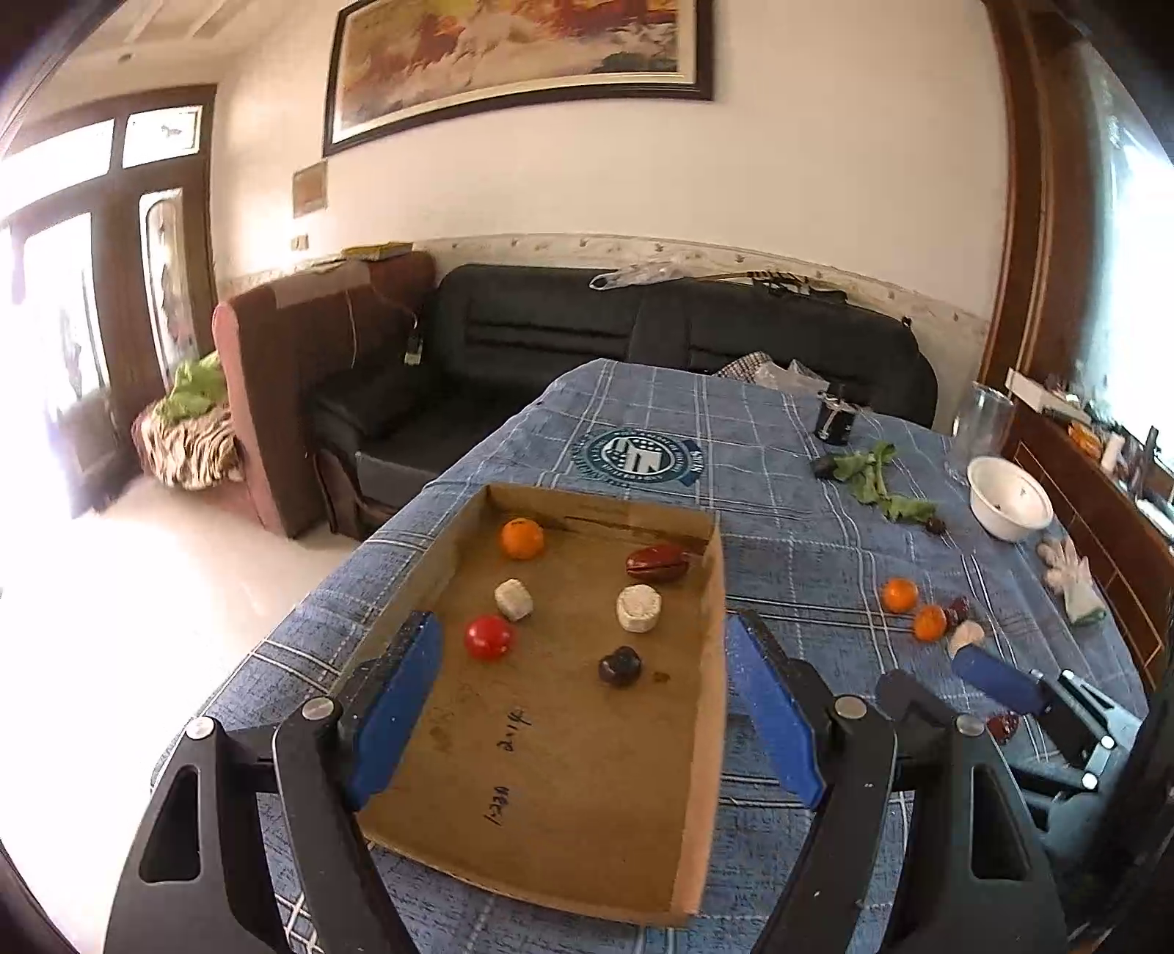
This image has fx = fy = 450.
Confirm or deny: the red tomato is wider than 7 centimeters.
Options: No | Yes
No
Which has more distance from the camera: the dark round fruit near x=621, y=667 or the orange near x=523, y=541?
Options: the orange | the dark round fruit
the orange
How much distance separates the camera from the red tomato?
Options: 26.3 centimeters | 60.5 centimeters | 39.9 centimeters | 91.8 centimeters
26.3 centimeters
